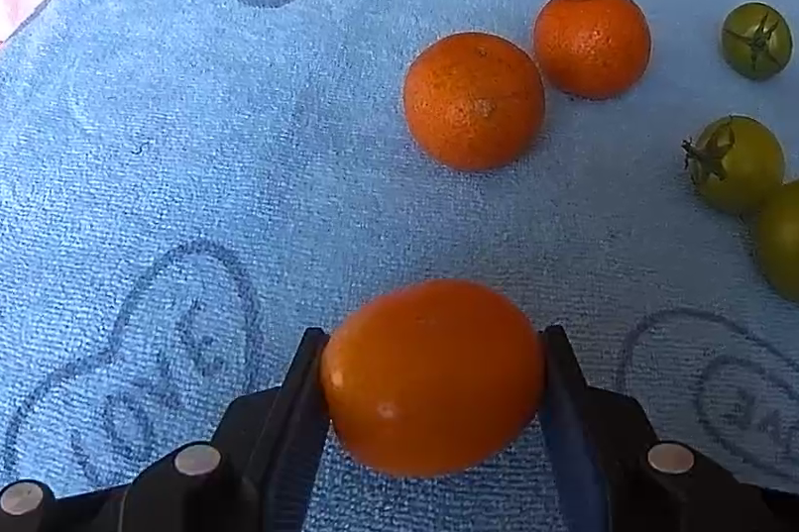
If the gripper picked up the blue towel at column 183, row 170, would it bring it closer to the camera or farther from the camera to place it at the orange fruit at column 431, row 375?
closer
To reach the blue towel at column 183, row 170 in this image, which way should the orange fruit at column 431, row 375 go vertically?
up
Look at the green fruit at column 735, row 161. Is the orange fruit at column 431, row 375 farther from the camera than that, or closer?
closer
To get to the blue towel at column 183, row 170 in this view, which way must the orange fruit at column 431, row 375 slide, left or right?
left
